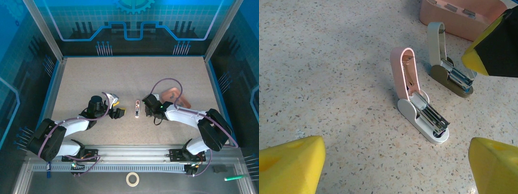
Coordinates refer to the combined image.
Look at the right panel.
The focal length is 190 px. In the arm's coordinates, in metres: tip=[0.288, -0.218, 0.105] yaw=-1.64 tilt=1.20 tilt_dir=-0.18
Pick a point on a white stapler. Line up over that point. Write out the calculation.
White stapler: pixel (420, 108)
Where the gripper would land: (367, 185)
Gap right in the picture ~ 0.046 m
Gap up in the picture ~ 0.073 m
Picture right, in the arm's axes = (cos(yaw), sin(yaw)) = (cos(-1.64), sin(-1.64)) = (-0.069, -0.998)
Picture up, in the arm's axes = (-sin(yaw), cos(yaw)) = (0.998, -0.069)
Move = gap right * picture right + gap up * picture up = 0.046 * (-0.069, -0.998) + 0.073 * (0.998, -0.069) = (0.070, -0.051) m
Target = tip + move = (0.288, -0.218) + (0.070, -0.051) = (0.358, -0.269) m
Length of the move = sqrt(0.070**2 + (-0.051)**2) = 0.087 m
Lined up already (within 0.02 m)? 0.087 >= 0.02, so no
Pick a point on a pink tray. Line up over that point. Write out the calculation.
Pink tray: pixel (458, 17)
Where the gripper would land: (367, 185)
Gap right in the picture ~ 0.122 m
Gap up in the picture ~ 0.251 m
Picture right, in the arm's axes = (cos(yaw), sin(yaw)) = (cos(-1.64), sin(-1.64)) = (-0.069, -0.998)
Picture up, in the arm's axes = (-sin(yaw), cos(yaw)) = (0.998, -0.069)
Move = gap right * picture right + gap up * picture up = 0.122 * (-0.069, -0.998) + 0.251 * (0.998, -0.069) = (0.242, -0.139) m
Target = tip + move = (0.288, -0.218) + (0.242, -0.139) = (0.530, -0.357) m
Length of the move = sqrt(0.242**2 + (-0.139)**2) = 0.279 m
Lined up already (within 0.02 m)? 0.279 >= 0.02, so no
